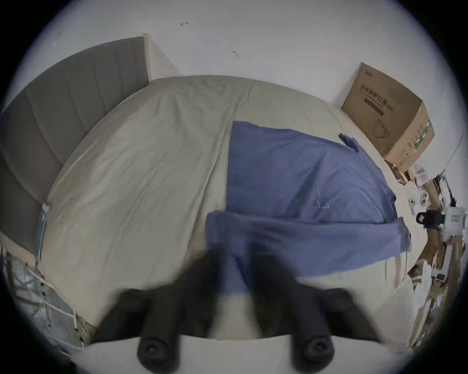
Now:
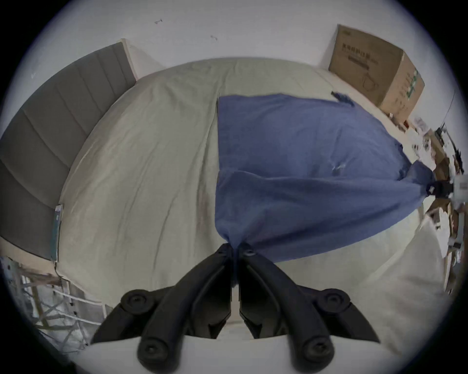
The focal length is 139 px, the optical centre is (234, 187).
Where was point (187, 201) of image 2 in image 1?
[174, 257]
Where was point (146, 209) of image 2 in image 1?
[133, 252]
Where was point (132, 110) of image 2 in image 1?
[135, 120]
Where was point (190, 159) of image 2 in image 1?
[182, 209]
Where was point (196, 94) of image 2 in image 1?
[203, 120]
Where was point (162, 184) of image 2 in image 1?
[151, 230]
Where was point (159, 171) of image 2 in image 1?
[150, 214]
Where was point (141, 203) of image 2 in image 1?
[128, 244]
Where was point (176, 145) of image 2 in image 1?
[170, 187]
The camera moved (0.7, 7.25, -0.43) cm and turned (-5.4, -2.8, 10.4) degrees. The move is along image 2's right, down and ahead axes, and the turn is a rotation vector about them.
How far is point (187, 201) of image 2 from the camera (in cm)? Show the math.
Same point in image 1: (174, 257)
Lens distortion: too large to triangulate
Depth ≈ 17.6 cm
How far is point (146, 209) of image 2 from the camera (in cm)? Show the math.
Same point in image 1: (133, 252)
Lens distortion: too large to triangulate
Depth ≈ 17.3 cm
